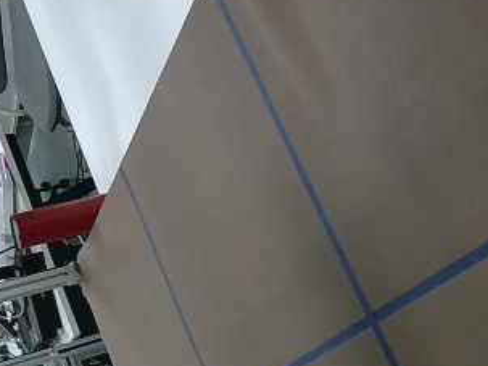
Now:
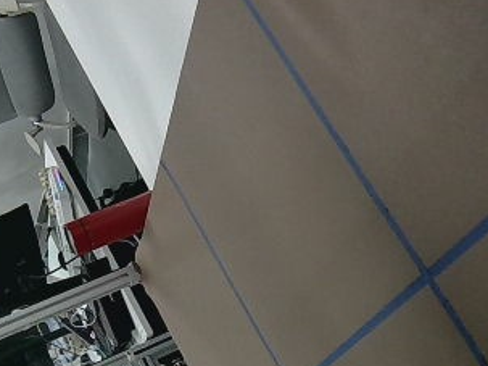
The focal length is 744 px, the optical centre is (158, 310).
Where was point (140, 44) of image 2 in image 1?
[112, 49]
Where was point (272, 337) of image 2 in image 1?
[209, 356]
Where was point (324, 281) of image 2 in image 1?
[269, 309]
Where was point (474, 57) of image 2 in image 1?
[448, 124]
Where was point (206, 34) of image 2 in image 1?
[188, 55]
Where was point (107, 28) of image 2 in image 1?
[79, 27]
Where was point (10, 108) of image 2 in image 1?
out of view
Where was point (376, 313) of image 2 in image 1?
[316, 347]
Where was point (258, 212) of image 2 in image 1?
[213, 233]
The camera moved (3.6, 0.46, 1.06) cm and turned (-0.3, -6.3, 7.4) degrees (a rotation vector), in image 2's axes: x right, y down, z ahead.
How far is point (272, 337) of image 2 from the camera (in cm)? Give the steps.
Match in image 1: (209, 356)
Lens distortion: small
With the camera's turn undone = (209, 356) rotated by (0.3, 6.3, -7.4) degrees = (297, 340)
Shift in x = 297 − 272 = 25 px
Pixels from centre = 297 − 158 = 139 px
Depth = (focal length × move right − pixels from centre × move ahead) ÷ shift = (744 × 3.6 − 139 × 1.06) ÷ 25 = (2678.4 − 147.34) ÷ 25 = 2531.06 ÷ 25 = 101.2 cm
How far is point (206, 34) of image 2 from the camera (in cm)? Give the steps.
Match in image 1: (188, 55)
Lens distortion: small
With the camera's turn undone = (188, 55) rotated by (0.3, 6.3, -7.4) degrees = (237, 41)
Shift in x = 237 − 206 = 31 px
Pixels from centre = 237 − 158 = 79 px
Depth = (focal length × move right − pixels from centre × move ahead) ÷ shift = (744 × 3.6 − 79 × 1.06) ÷ 31 = (2678.4 − 83.74) ÷ 31 = 2594.66 ÷ 31 = 83.7 cm
